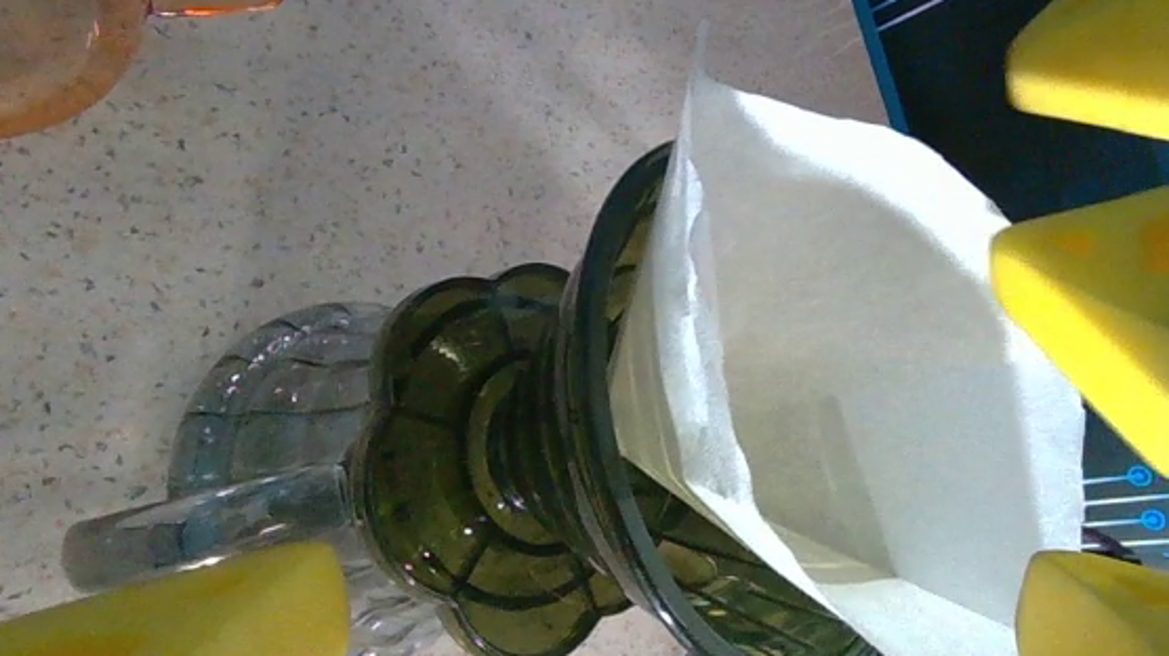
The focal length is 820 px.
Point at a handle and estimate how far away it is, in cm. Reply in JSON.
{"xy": [190, 533], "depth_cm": 16.6}
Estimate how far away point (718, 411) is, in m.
0.11
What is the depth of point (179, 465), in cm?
22.1
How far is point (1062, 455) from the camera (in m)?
0.16
